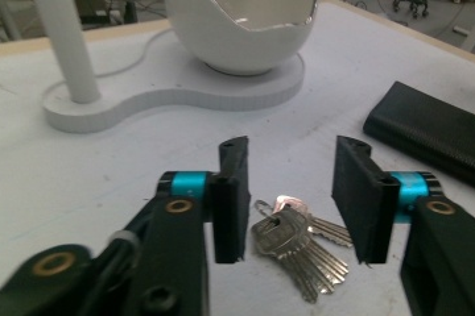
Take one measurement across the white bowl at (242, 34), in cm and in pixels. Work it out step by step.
Real size ≈ 11.3 cm
Edge pixels: (178, 37), (306, 37)
Apparent size = 306 - 178 = 128 px
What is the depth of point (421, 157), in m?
0.24
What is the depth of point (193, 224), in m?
0.07
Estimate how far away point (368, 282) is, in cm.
16.2
